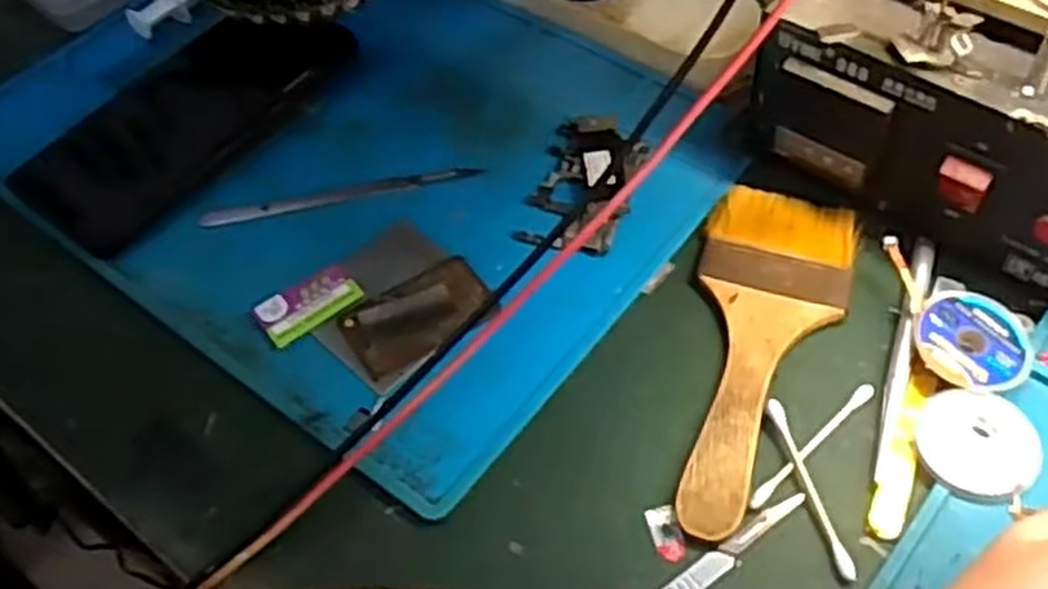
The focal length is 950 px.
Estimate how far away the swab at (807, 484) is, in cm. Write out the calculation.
Edges: (768, 400), (852, 584)
Actual size across the view ≈ 7.3 cm
Size in pixels = sqrt((852 - 768)^2 + (584 - 400)^2) = 202 px
Distance = focal length * actual size / size in pixels = 950 * 7.3 / 202 = 34.3 cm
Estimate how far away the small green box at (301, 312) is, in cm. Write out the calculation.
Edges: (262, 331), (352, 278)
Actual size across the view ≈ 4.4 cm
Size in pixels = sqrt((352 - 262)^2 + (331 - 278)^2) = 104 px
Distance = focal length * actual size / size in pixels = 950 * 4.4 / 104 = 40.2 cm
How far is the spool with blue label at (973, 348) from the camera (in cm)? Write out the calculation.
Edges: (913, 341), (1030, 341)
Actual size across the view ≈ 4.6 cm
Size in pixels = 1030 - 913 = 117 px
Distance = focal length * actual size / size in pixels = 950 * 4.6 / 117 = 37.4 cm
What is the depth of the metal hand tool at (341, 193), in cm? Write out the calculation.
Edges: (199, 224), (482, 169)
Actual size across the view ≈ 13.6 cm
Size in pixels = sqrt((482 - 199)^2 + (224 - 169)^2) = 288 px
Distance = focal length * actual size / size in pixels = 950 * 13.6 / 288 = 44.9 cm
